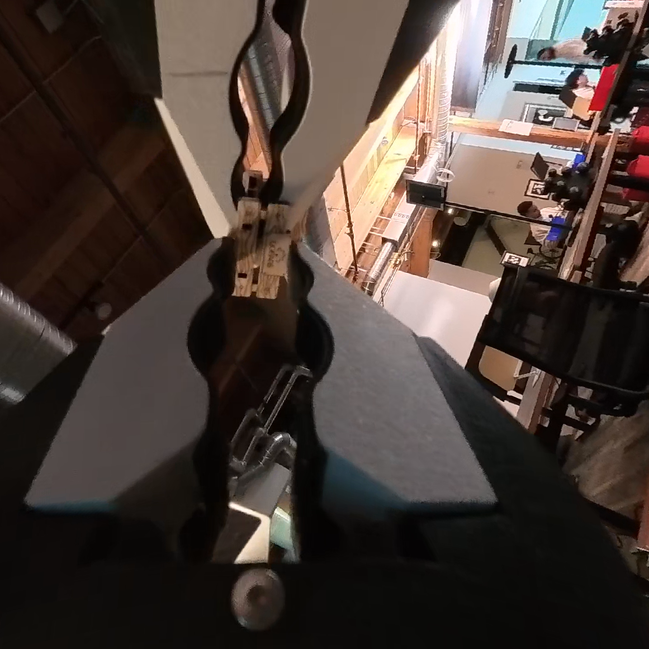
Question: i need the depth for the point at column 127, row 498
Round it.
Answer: 6 centimeters

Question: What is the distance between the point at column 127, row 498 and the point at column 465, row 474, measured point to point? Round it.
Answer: 5 centimeters

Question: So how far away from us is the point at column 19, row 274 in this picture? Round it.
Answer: 225 centimeters

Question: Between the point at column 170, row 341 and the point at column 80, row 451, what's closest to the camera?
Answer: the point at column 80, row 451

